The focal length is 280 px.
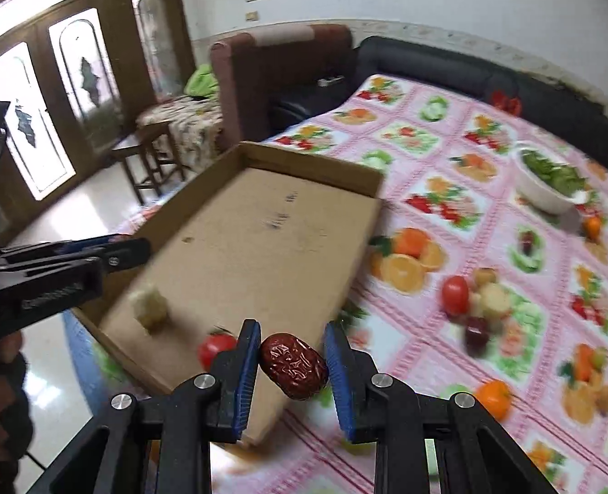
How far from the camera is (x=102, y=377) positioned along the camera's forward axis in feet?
0.591

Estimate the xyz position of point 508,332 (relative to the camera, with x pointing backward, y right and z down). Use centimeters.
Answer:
(-20.0, 19.1, 7.7)

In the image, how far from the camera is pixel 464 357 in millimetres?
192

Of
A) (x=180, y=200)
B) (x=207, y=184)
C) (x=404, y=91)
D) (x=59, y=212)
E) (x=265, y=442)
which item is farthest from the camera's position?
(x=59, y=212)

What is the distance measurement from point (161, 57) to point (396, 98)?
3122 millimetres

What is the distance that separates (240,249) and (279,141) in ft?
0.829

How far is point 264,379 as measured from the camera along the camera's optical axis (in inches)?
7.47

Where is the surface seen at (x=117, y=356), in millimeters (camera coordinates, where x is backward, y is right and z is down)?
(-165, -140, 82)

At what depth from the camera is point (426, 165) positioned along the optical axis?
38.3 cm

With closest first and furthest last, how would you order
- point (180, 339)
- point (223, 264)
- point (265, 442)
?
point (265, 442) < point (180, 339) < point (223, 264)

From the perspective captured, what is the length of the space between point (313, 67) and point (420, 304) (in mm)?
1643

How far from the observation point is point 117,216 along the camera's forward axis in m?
1.777

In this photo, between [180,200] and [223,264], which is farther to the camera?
[180,200]

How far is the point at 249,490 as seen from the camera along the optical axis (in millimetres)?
129

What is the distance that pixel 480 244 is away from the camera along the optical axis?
27.5cm

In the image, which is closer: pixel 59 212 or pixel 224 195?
pixel 224 195

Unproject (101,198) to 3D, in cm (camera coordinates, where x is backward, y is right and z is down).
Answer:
(-200.0, -179.3, -45.1)

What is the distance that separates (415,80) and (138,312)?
1645 millimetres

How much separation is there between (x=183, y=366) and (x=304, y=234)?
0.568 feet

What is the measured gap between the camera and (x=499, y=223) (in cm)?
29.4

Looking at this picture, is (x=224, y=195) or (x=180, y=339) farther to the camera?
(x=224, y=195)

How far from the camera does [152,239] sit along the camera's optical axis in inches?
10.71

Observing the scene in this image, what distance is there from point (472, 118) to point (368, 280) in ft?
1.427
